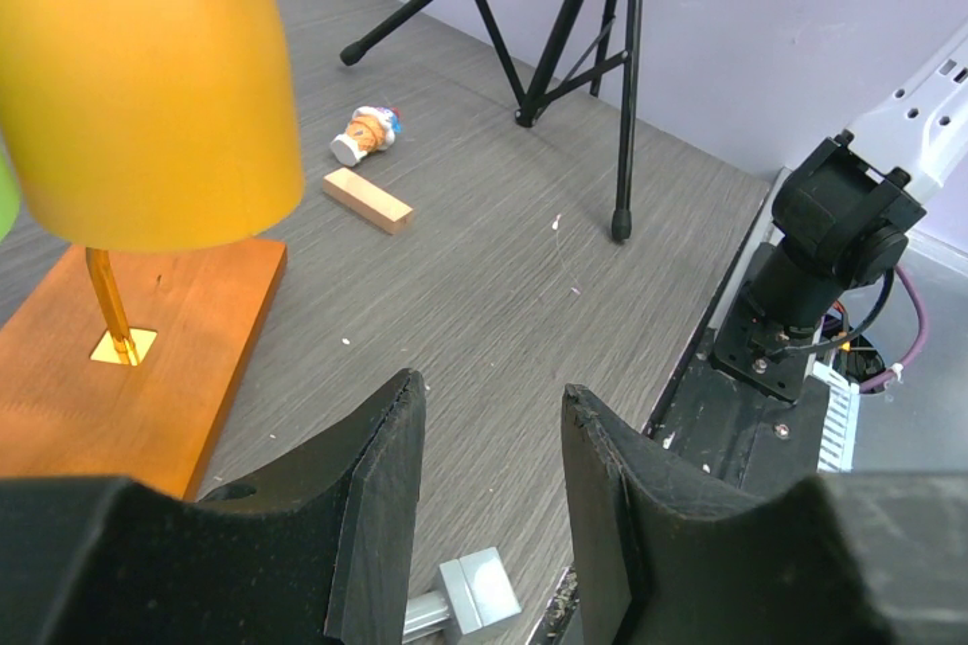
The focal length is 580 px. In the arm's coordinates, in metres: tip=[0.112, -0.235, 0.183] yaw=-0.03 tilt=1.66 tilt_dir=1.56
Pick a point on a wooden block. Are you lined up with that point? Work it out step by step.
Wooden block: at (356, 194)
Spot straight below the gripper: (411, 626)
Error right in the picture ≈ -0.080 m
Error up in the picture ≈ 0.311 m
Picture right, in the arm's axes = (cos(yaw), sin(yaw)) = (cos(-0.03), sin(-0.03)) = (1.000, -0.030)
Picture up, in the arm's axes = (-sin(yaw), cos(yaw)) = (0.030, 1.000)
Move = error right * picture right + error up * picture up = -0.080 * (1.000, -0.030) + 0.311 * (0.030, 1.000) = (-0.071, 0.313) m
Goal = tip + move = (0.112, -0.235) + (-0.071, 0.313) = (0.041, 0.078) m
Length of the move = sqrt((-0.071)^2 + 0.313^2) = 0.321 m
Lined up (within 0.02 m)? 0.321 >= 0.02, so no
